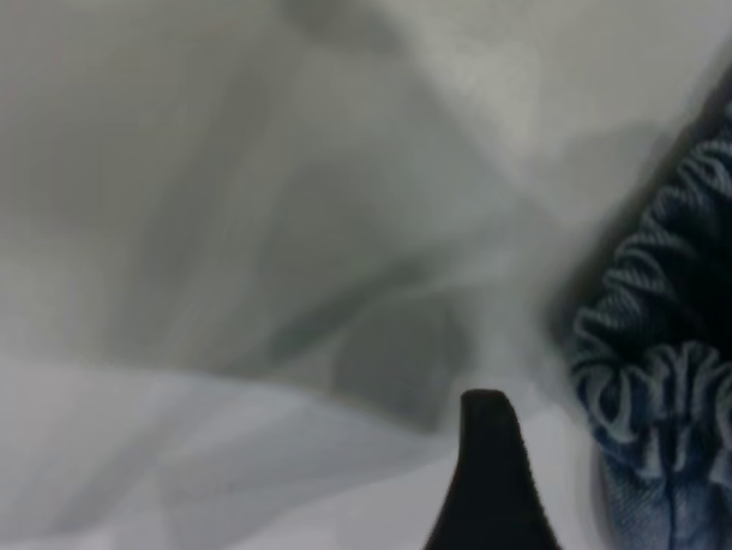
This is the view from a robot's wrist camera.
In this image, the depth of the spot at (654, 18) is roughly 10.8 centimeters.
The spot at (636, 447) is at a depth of 13.1 centimeters.
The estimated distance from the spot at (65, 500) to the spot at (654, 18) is 12.3 centimeters.
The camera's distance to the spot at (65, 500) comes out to 12.9 centimeters.
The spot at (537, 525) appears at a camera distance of 8.6 centimeters.
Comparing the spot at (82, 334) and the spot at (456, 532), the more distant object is the spot at (82, 334).
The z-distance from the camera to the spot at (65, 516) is 13.1 centimeters.
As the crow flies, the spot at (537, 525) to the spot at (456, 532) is 1.0 centimeters.
